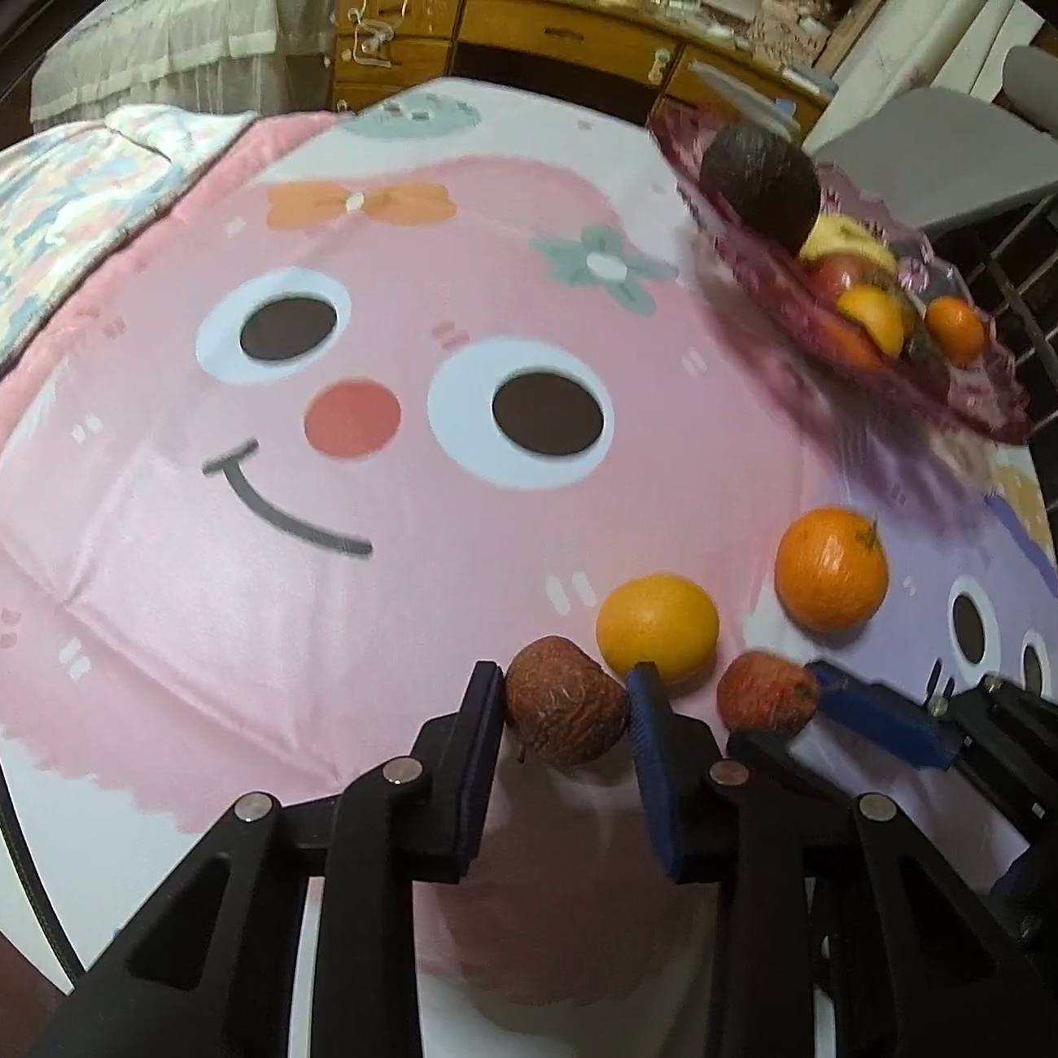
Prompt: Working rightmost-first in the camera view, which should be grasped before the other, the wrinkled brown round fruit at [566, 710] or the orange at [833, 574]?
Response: the orange

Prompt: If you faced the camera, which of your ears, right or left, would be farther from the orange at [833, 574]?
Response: right

